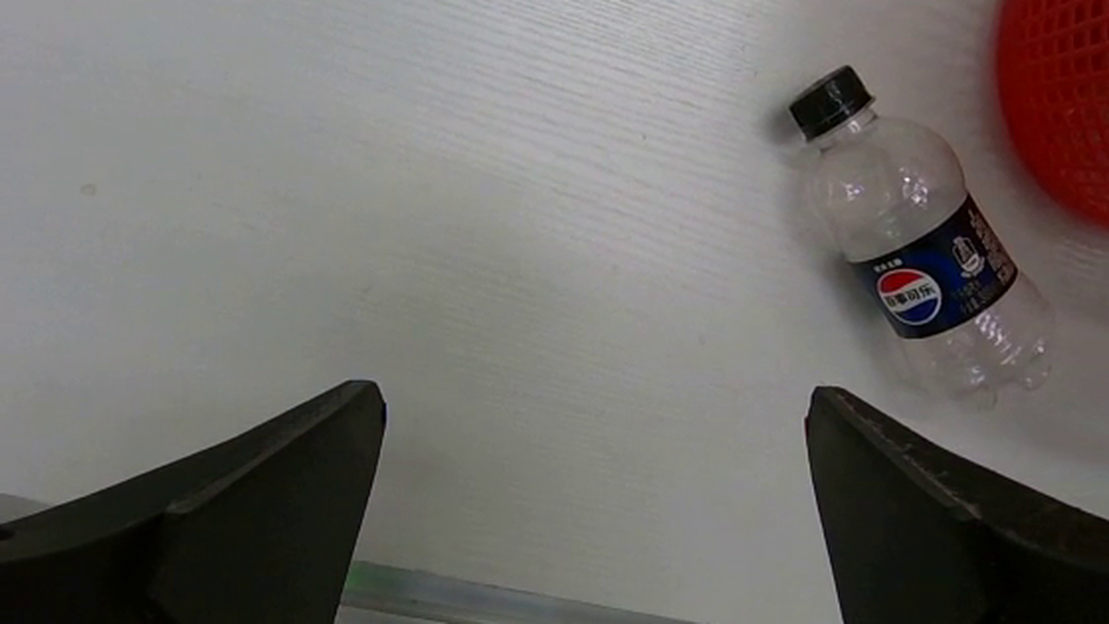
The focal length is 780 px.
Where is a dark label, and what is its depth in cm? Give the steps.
Pixel: (947, 276)
Endpoints: (881, 309), (998, 241)
Size in pixels = sqrt((998 - 881)**2 + (309 - 241)**2) = 135 px
Physical size ~ 5.2 cm
Depth = focal length * physical size / size in pixels = 780 * 5.2 / 135 = 30.0 cm
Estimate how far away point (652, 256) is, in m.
0.339
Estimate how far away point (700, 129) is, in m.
0.334
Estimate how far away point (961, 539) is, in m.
0.082
